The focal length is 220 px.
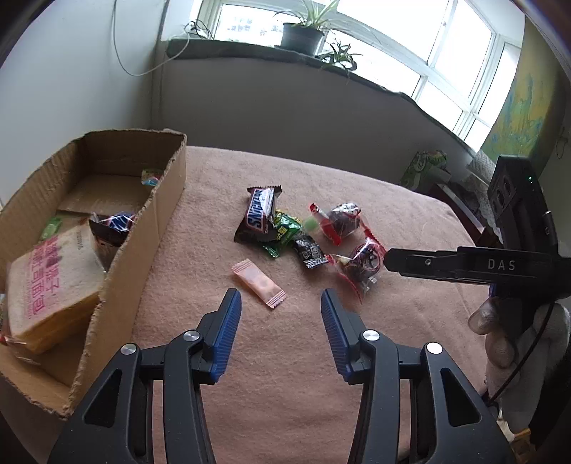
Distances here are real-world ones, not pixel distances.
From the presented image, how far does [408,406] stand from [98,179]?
0.42 meters

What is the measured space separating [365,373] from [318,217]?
180mm

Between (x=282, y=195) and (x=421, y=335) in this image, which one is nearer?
(x=421, y=335)

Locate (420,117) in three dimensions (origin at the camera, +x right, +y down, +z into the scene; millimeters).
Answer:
(595, -511, 692)

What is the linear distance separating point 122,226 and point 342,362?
162mm

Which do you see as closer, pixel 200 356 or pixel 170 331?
pixel 200 356

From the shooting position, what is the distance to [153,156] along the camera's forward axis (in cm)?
21.1

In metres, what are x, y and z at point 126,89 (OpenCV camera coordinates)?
(-0.398, -0.380, 0.360)

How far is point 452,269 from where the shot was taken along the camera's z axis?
112mm

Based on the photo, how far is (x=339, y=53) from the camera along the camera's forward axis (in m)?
0.45

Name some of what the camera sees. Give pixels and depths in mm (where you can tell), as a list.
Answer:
- pink blanket [285,374]: 133 mm
- pink sachet [258,282]: 181 mm
- little teal-and-pink candy [151,176]: 194 mm
- dark blue-and-red bar wrapper [114,223]: 126 mm
- cardboard box [107,296]: 80 mm
- small green packet [51,226]

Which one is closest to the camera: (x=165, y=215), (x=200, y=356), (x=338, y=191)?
(x=200, y=356)

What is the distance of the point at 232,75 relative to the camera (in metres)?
0.54

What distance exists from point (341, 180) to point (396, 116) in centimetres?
63.3

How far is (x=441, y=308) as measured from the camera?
0.21 meters

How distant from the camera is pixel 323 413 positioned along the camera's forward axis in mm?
116

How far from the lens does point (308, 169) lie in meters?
0.34

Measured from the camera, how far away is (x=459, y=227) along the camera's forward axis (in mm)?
387
